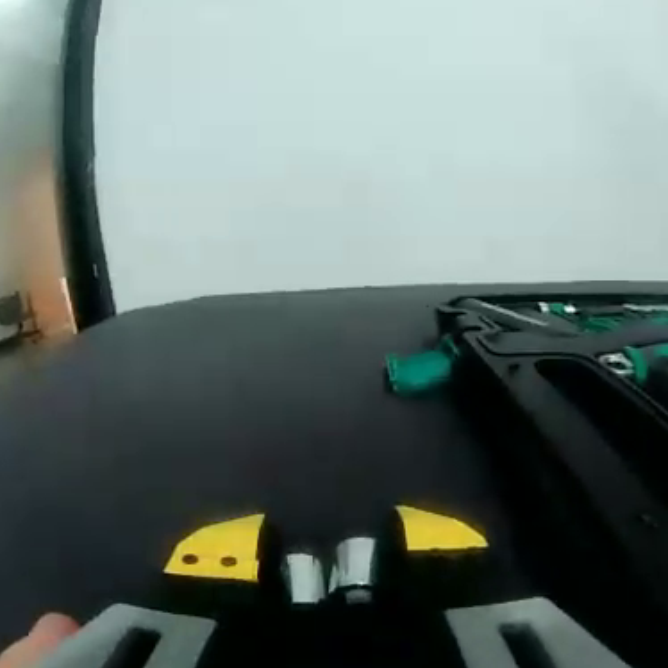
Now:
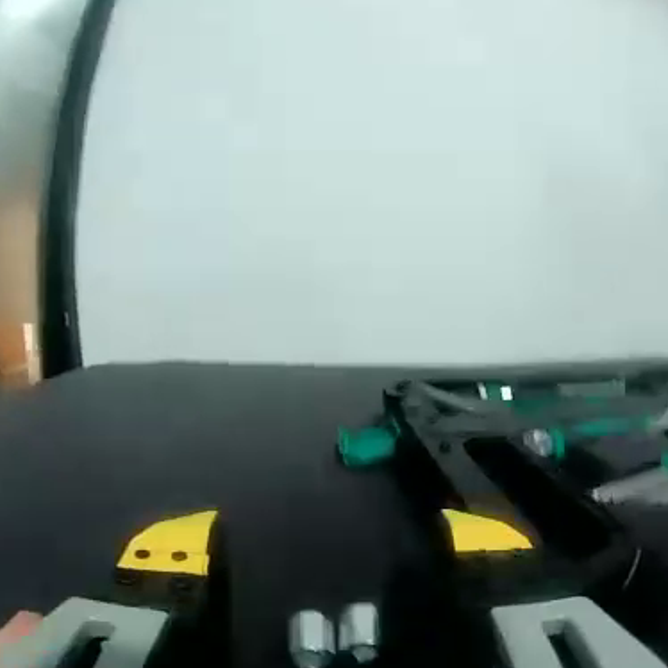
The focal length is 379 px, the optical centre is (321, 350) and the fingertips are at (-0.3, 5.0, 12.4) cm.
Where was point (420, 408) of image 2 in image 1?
[479, 326]
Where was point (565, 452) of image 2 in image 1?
[648, 377]
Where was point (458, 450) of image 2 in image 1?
[529, 372]
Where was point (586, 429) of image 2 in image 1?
[665, 350]
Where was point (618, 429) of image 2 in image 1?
out of view
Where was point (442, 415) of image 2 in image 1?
[504, 332]
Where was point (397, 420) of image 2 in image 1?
[453, 339]
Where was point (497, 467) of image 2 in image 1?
[575, 391]
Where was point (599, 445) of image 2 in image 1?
out of view
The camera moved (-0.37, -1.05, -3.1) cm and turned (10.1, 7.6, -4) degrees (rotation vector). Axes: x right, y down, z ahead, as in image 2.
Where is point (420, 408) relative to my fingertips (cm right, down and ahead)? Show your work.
Same point in image 1: (479, 326)
Lens distortion: too large to triangulate
Depth by eye ~ 18.9 cm
Right of the camera ~ 5.1 cm
Down from the camera ~ 3.0 cm
Offset = (right, down, depth) - fingertips = (5.1, 3.0, 18.9) - (-0.3, 5.0, 12.4) = (5.4, -2.0, 6.5) cm
If I closed now, would that point be between the fingertips? no
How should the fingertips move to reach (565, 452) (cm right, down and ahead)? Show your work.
Same point in image 1: (648, 377)
Lens distortion: too large to triangulate
Depth by eye ~ 16.5 cm
Right of the camera ~ 12.9 cm
Down from the camera ~ 5.4 cm
Offset = (right, down, depth) - fingertips = (12.9, 5.4, 16.5) - (-0.3, 5.0, 12.4) = (13.2, 0.4, 4.1) cm
If I closed now, would that point be between the fingertips? no
